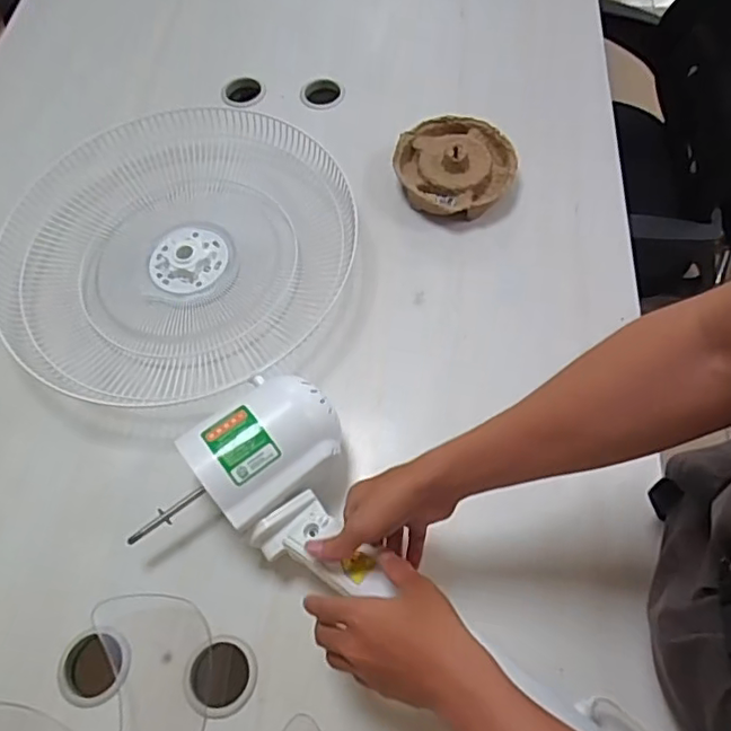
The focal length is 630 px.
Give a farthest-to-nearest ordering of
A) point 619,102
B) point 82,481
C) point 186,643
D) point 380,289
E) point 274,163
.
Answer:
point 619,102, point 274,163, point 380,289, point 82,481, point 186,643

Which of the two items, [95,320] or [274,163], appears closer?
[95,320]

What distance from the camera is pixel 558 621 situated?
0.614m

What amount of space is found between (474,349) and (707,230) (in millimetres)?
426

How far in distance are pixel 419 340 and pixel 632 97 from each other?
815 millimetres

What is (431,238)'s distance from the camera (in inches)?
32.31

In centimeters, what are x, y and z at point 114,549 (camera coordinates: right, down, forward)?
(-25.7, 18.9, 66.9)

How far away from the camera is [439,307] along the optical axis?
2.562ft

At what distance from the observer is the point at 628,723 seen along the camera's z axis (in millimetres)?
570

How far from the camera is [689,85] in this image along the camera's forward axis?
117.7 cm

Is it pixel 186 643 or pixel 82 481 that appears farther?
pixel 82 481

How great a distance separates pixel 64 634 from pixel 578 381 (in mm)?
546

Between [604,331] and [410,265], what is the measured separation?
254mm

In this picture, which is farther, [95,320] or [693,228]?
[693,228]

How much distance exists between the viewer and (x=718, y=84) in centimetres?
117.7

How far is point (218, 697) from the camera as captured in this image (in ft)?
1.986

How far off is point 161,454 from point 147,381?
90 mm

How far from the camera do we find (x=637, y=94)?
1.212 metres

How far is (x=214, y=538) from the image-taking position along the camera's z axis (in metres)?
0.667

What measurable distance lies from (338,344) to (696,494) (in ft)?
1.331

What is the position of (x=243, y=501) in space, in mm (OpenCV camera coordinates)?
(-112, 125, 593)

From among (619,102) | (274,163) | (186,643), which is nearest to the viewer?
(186,643)

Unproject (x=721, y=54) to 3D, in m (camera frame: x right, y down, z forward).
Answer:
(0.666, -0.582, 1.142)
